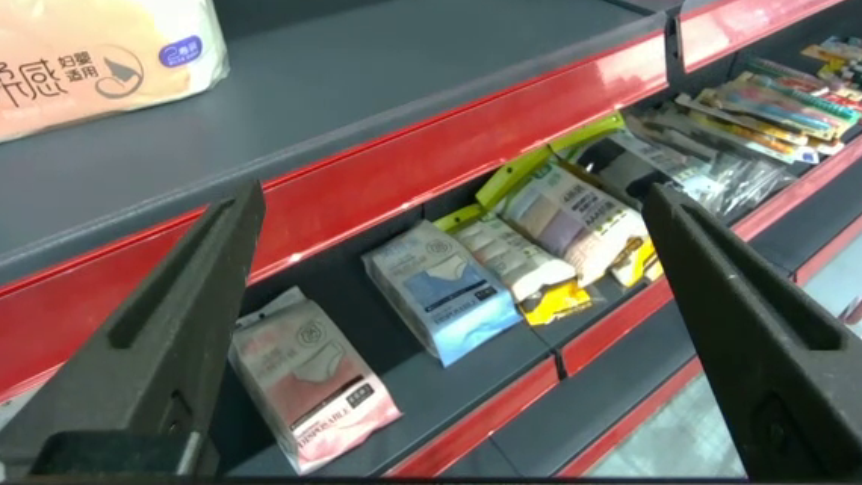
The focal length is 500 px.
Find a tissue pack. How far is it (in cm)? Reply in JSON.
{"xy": [448, 296], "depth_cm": 63.1}
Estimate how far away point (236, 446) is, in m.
0.549
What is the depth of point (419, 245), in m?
0.715
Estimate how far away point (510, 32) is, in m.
0.326
